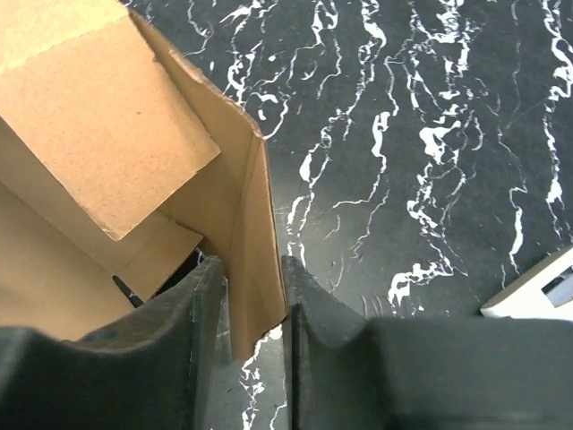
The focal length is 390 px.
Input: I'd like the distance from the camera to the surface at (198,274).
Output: 118mm
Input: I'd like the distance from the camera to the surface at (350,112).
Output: 370mm
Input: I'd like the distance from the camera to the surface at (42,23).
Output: 117mm
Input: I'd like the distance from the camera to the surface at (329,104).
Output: 369mm
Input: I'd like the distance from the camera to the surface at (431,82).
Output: 403mm
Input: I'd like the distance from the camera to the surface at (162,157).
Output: 136mm
